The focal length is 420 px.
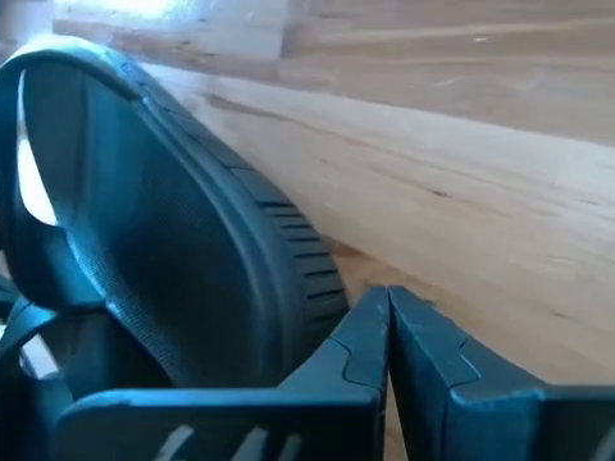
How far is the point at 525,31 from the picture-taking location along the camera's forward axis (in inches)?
3.59

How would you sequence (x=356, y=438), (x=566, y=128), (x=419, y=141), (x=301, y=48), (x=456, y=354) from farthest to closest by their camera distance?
(x=301, y=48)
(x=419, y=141)
(x=566, y=128)
(x=456, y=354)
(x=356, y=438)

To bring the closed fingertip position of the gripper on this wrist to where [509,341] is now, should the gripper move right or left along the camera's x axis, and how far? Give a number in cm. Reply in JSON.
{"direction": "right", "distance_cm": 2.8}

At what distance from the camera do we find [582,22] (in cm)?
8.3

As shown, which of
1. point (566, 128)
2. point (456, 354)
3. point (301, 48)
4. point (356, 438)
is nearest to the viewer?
point (356, 438)

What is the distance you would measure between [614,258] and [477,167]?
3.7 cm

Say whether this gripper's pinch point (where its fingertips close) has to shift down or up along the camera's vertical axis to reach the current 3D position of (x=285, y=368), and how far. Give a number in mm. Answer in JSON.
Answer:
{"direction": "down", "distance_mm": 20}

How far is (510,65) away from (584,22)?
1.7cm

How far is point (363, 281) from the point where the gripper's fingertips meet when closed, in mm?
25

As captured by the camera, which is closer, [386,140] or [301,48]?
[386,140]

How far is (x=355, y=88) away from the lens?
0.129 meters

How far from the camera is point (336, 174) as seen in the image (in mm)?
137

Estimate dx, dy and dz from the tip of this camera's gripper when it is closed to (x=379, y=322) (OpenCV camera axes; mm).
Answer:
(-8, -1, -27)

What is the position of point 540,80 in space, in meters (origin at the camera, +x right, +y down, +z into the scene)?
(0.053, -0.034, 0.090)

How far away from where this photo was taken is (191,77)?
20.1cm

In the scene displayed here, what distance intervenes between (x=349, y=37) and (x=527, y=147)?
67mm

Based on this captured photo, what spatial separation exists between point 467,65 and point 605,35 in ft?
0.101

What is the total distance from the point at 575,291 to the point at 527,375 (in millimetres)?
40

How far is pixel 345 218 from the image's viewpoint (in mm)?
136

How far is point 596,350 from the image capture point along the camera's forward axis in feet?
0.277

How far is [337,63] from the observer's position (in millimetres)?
134

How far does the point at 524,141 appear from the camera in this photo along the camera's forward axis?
3.65 inches

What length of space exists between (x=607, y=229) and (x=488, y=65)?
1.88 inches

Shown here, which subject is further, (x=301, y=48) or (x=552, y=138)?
(x=301, y=48)

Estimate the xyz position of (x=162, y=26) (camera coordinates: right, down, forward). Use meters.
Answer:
(-0.074, -0.104, 0.220)

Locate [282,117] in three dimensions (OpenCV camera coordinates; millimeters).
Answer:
(-9, -42, 155)
